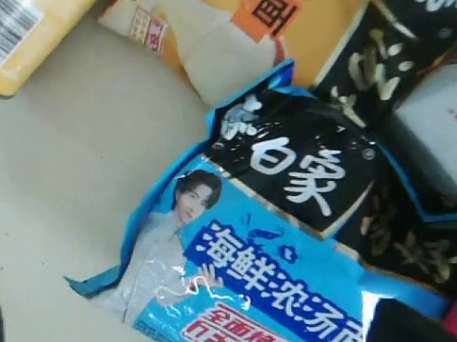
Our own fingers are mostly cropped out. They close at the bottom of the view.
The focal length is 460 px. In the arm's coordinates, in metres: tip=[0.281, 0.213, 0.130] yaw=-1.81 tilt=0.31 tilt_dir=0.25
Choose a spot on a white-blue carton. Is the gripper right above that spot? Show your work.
White-blue carton: at (447, 113)
Spot straight below the gripper: (211, 267)
Offset right in the image ≈ 0.094 m
Offset up in the image ≈ 0.066 m
Image right, in the arm's axes = (cos(yaw), sin(yaw)) = (cos(-1.81), sin(-1.81)) = (-0.237, -0.972)
Image up, in the arm's axes = (-sin(yaw), cos(yaw)) = (0.972, -0.237)
Move = offset right × image right + offset up × image up = 0.094 × (-0.237, -0.972) + 0.066 × (0.972, -0.237) = (0.042, -0.107) m
Goal = tip + move = (0.281, 0.213) + (0.042, -0.107) = (0.323, 0.106) m
Distance to move = √(0.042² + (-0.107)²) = 0.115 m
Lined up (within 0.02 m)? 0.115 ≥ 0.02, so no
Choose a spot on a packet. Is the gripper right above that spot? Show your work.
Packet: at (268, 273)
Spot straight below the gripper: (211, 267)
Offset right in the image ≈ 0.024 m
Offset up in the image ≈ 0.000 m
Image right, in the arm's axes = (cos(yaw), sin(yaw)) = (cos(-1.81), sin(-1.81)) = (-0.237, -0.972)
Image up, in the arm's axes = (-sin(yaw), cos(yaw)) = (0.972, -0.237)
Move = offset right × image right + offset up × image up = 0.024 × (-0.237, -0.972) + 0.000 × (0.972, -0.237) = (-0.006, -0.023) m
Goal = tip + move = (0.281, 0.213) + (-0.006, -0.023) = (0.275, 0.190) m
Distance to move = √((-0.006)² + (-0.023)²) = 0.024 m
Lined up (within 0.02 m)? 0.024 ≥ 0.02, so no
